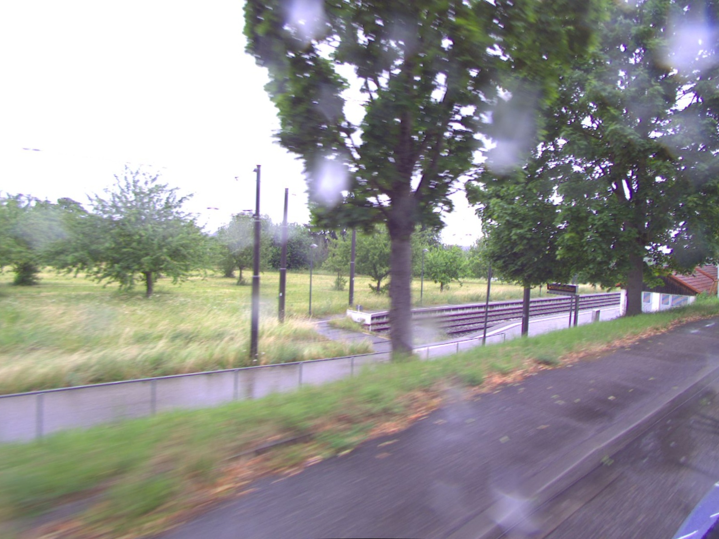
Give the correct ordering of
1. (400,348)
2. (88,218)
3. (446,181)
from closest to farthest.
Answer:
(446,181), (400,348), (88,218)

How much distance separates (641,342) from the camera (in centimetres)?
734

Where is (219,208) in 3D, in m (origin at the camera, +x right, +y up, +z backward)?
(-4.84, 2.04, -15.51)

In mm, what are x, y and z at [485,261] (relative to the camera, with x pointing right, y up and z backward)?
(4261, 264, -14880)

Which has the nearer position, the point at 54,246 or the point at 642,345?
the point at 642,345

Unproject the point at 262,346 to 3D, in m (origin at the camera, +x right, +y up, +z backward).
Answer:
(-3.60, -2.75, -16.74)

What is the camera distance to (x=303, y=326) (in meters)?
22.6

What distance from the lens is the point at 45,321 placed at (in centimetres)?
1886

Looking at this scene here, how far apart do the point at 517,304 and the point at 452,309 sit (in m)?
11.1

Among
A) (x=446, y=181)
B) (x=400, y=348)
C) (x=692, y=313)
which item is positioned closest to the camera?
(x=446, y=181)

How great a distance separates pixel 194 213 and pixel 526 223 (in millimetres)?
20445

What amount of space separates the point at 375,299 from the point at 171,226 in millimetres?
15253

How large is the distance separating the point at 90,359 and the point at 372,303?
2219 centimetres

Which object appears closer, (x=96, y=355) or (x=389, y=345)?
(x=96, y=355)

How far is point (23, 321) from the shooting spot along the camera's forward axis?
61.3 ft

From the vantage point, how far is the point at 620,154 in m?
10.1

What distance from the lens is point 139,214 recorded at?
80.1 ft

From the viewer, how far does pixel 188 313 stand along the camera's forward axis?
73.4ft

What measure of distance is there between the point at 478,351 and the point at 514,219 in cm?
1041

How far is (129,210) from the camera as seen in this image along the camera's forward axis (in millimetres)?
24854

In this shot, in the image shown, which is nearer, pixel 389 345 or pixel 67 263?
pixel 389 345

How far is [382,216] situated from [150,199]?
20.9 metres

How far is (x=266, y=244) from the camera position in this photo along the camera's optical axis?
5232cm
